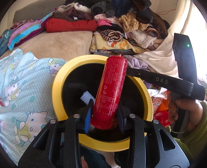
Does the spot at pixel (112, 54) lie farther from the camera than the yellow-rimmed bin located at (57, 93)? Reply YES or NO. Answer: YES
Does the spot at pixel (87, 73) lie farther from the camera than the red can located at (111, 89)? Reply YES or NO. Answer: YES
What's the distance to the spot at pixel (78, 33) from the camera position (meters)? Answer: 0.536 m
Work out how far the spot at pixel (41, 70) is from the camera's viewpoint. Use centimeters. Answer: 20.0 cm
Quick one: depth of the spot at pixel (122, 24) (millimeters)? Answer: 607 mm
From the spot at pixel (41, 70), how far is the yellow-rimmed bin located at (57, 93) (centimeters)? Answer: 15.1 cm
